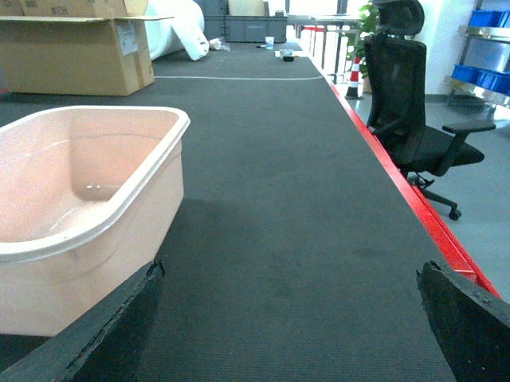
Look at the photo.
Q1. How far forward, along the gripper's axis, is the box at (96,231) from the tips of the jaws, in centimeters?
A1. 11.5 cm

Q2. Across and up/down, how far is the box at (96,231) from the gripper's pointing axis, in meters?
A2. Left 0.133 m; down 0.070 m

